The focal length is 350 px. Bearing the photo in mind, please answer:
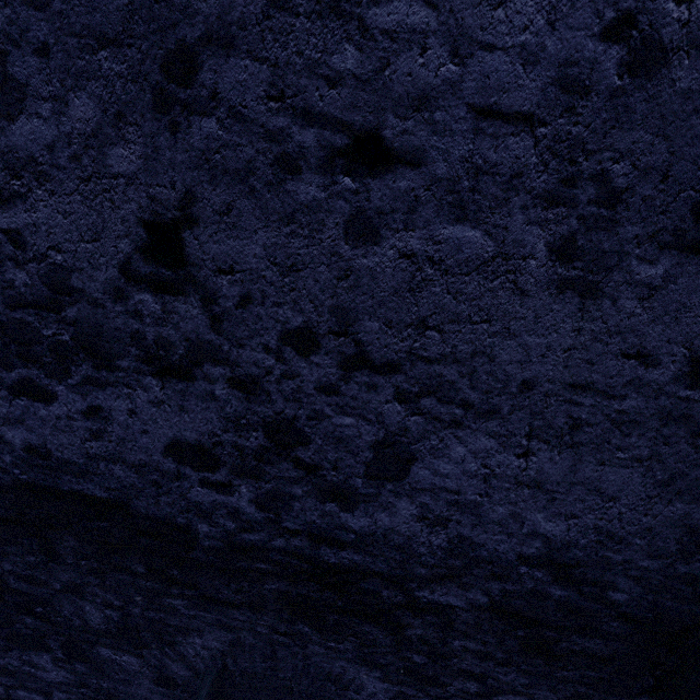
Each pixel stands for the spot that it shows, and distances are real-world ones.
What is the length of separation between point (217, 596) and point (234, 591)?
0.38 ft

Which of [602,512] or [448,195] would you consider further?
[602,512]

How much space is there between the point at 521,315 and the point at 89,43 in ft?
6.94

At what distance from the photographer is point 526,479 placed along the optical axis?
166 cm

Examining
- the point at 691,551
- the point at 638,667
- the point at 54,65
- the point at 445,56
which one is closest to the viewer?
the point at 445,56

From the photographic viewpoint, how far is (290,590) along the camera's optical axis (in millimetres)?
1932

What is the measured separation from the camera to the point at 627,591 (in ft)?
5.74

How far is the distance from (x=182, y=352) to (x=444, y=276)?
49.6 inches

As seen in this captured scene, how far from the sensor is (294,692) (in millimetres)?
2631

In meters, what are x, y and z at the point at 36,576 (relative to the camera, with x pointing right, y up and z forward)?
(-1.86, -1.35, 2.07)

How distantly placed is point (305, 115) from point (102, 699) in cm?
361

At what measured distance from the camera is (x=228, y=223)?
1.51 m

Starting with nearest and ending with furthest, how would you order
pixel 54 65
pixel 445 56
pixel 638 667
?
pixel 445 56 → pixel 54 65 → pixel 638 667

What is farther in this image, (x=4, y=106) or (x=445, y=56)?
(x=4, y=106)

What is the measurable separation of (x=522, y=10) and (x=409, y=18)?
1.31 feet

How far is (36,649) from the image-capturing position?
7.26 ft

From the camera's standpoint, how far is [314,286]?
1.54 meters

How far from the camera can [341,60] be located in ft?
4.40

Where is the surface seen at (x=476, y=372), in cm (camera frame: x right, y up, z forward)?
(56, -10, 156)

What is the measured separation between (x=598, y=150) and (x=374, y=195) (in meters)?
0.86

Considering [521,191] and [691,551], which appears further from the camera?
[691,551]

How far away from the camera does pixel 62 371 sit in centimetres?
175

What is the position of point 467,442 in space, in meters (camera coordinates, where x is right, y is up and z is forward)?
(0.55, -0.43, 1.64)
